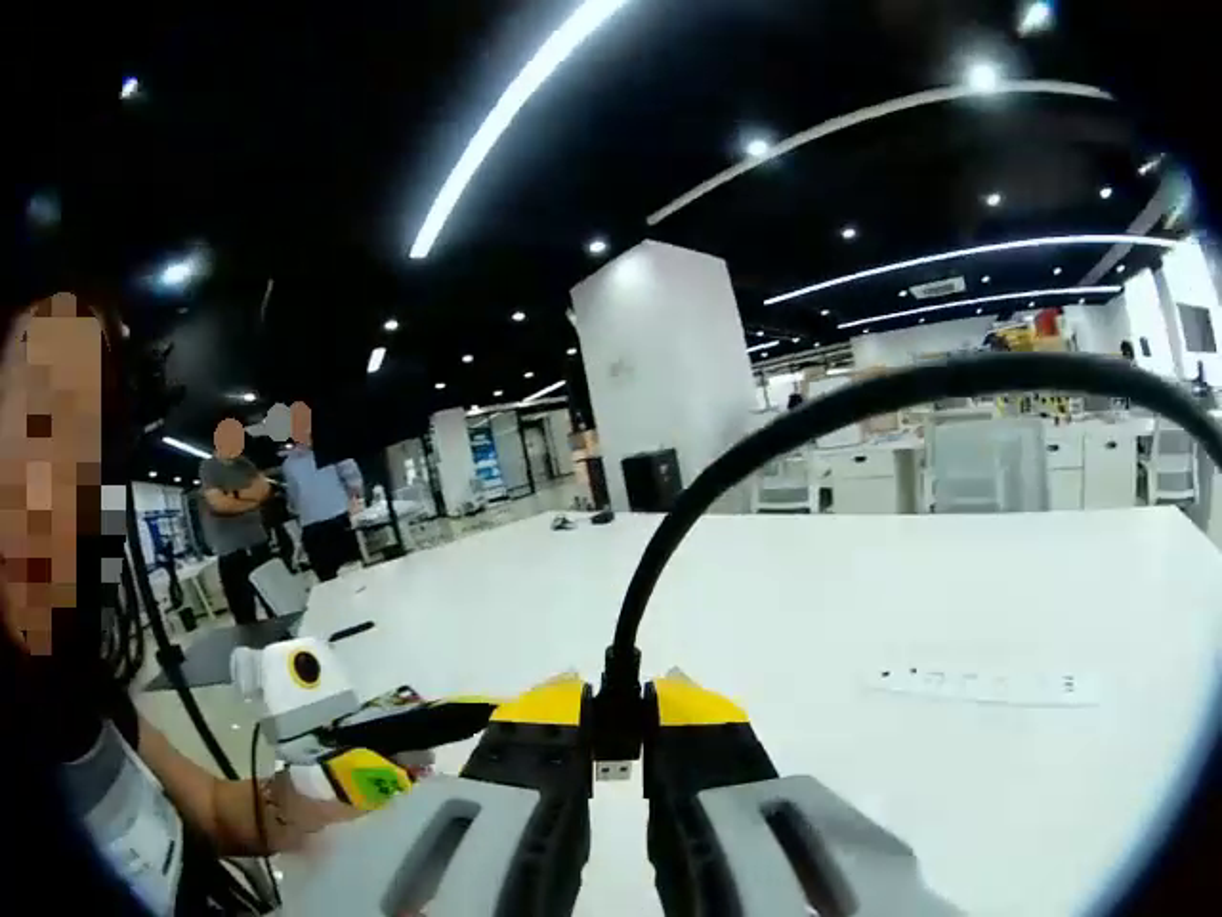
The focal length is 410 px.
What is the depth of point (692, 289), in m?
2.98
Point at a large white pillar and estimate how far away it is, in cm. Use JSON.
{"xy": [659, 325], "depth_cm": 286.3}
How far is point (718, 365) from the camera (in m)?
3.12
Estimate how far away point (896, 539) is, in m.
0.67
